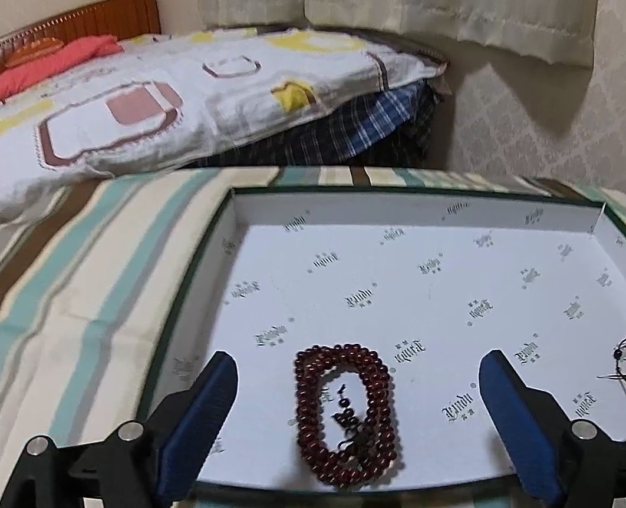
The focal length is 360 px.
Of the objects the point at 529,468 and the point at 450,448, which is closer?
the point at 529,468

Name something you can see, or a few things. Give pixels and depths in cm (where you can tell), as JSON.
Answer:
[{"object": "bed", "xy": [94, 100], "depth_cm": 54.4}, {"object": "shallow white-lined box", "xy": [223, 259], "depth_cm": 25.5}, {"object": "dark red bead bracelet", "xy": [345, 414]}]

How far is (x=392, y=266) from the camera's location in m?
0.246

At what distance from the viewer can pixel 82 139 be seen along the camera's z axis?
464 millimetres

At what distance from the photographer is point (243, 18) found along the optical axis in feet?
3.748

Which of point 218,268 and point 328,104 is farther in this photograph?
point 328,104

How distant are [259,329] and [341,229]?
11.0 centimetres

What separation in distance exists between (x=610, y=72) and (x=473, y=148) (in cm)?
44.3

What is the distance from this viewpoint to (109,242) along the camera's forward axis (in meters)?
0.282

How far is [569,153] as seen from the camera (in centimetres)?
68.3

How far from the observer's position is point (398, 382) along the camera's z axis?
0.175 meters

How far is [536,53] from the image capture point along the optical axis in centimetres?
55.9

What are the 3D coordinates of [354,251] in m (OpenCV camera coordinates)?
(0.030, -0.002, 0.260)

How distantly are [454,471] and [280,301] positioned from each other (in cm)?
14.1

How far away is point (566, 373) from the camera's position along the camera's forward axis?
0.542 feet

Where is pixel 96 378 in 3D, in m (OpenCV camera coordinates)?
(-0.131, 0.071, 0.179)

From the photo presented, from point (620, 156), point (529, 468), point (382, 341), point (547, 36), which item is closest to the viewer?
point (529, 468)

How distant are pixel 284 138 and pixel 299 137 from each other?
0.051 metres
